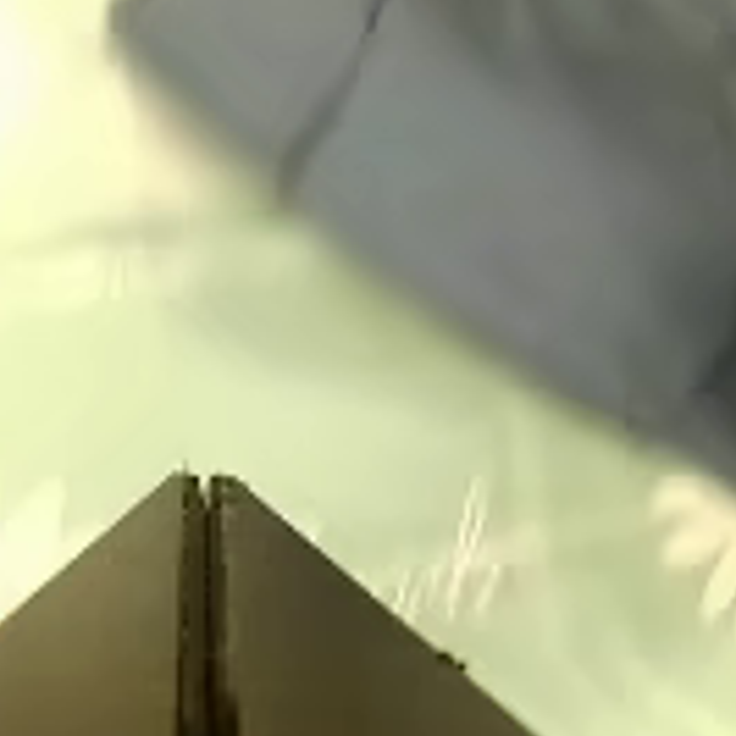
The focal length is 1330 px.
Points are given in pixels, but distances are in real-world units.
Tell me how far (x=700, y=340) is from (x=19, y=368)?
0.247 m

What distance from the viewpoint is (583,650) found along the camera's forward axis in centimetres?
46.5

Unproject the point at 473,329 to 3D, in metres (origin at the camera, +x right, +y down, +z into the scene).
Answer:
(0.034, -0.013, 0.444)

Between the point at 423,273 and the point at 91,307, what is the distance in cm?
11.2

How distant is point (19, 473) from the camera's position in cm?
37.2

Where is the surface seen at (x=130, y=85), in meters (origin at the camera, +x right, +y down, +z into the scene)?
(-0.070, -0.084, 0.386)

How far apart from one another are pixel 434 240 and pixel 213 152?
82 millimetres

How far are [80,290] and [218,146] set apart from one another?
0.204 ft

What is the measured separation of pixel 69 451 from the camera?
1.244 ft

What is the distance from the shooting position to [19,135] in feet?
1.217

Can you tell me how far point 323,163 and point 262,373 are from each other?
6.9 centimetres

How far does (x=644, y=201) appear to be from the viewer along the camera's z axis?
18.79 inches

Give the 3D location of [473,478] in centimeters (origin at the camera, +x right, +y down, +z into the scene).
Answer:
(3.4, 3.6, 44.5)

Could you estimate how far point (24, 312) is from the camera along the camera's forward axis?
373 mm

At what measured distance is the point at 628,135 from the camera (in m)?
0.473

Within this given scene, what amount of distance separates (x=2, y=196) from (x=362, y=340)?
12.3 cm

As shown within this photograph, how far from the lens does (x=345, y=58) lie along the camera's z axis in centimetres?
42.0

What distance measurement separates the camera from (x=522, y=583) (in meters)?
0.454
